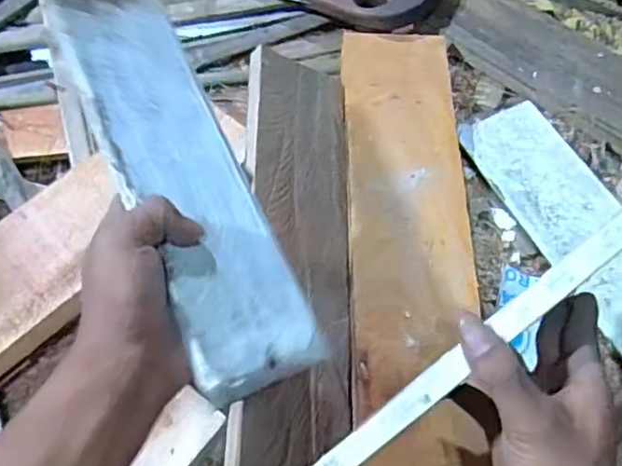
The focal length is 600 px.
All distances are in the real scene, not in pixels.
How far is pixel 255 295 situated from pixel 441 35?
0.388 meters

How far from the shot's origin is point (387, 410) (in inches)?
12.82

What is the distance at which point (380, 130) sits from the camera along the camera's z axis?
54.6cm

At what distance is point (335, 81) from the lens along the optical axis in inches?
22.88

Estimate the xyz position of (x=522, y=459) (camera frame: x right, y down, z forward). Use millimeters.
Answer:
(107, 115, 305)

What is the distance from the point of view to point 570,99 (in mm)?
577

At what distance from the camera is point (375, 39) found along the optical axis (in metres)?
0.596

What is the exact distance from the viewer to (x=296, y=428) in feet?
1.433

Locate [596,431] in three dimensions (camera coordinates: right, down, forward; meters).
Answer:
(0.147, 0.102, 0.309)

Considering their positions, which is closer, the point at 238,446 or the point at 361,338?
the point at 238,446

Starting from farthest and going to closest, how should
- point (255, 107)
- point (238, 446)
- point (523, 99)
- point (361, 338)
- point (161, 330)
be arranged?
point (523, 99)
point (255, 107)
point (361, 338)
point (238, 446)
point (161, 330)

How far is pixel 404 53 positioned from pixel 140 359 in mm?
418

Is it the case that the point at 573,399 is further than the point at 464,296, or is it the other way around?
the point at 464,296

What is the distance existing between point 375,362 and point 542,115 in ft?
0.991

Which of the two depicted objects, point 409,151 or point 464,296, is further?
point 409,151

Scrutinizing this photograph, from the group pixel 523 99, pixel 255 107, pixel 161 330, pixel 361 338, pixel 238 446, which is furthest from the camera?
pixel 523 99

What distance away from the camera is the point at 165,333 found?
30.2cm

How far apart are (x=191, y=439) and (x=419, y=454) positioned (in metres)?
0.169

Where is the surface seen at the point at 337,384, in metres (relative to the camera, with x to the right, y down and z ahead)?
(0.020, 0.118, 0.468)

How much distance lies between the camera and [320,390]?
45.8cm

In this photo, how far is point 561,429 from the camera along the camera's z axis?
0.301m

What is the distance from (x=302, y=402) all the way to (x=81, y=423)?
20.2 centimetres

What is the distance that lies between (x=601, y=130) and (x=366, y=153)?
0.225m
